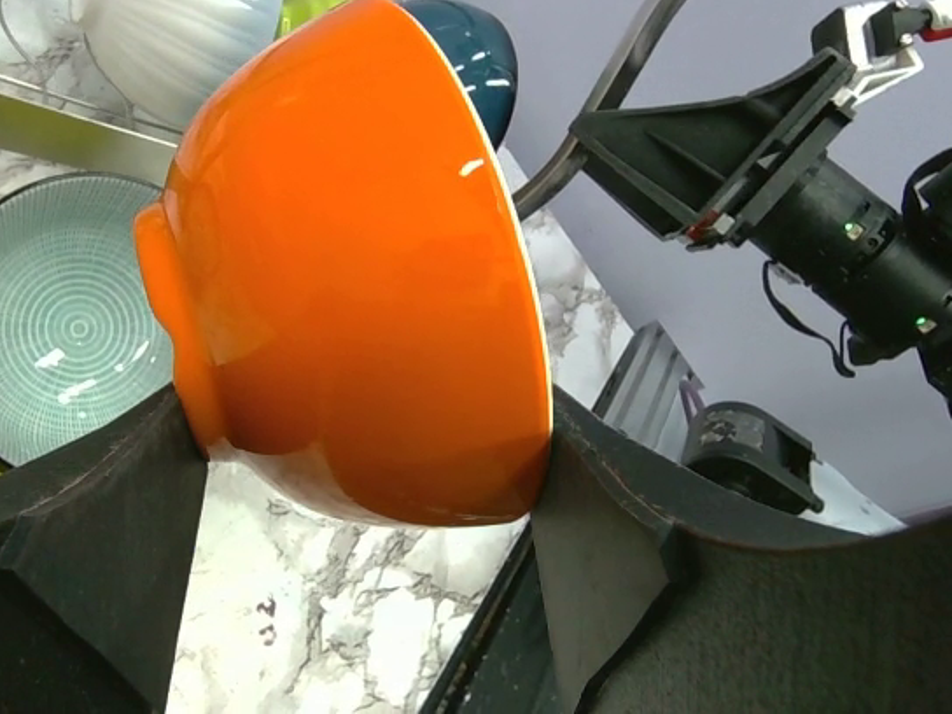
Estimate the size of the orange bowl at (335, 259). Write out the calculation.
True size ≈ 9.0 cm
Edges: (269, 49), (412, 524)
Size in pixels = √((412 - 269)² + (524 - 49)²) = 496 px
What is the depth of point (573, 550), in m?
0.102
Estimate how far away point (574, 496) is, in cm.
10.1
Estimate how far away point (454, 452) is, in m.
0.113
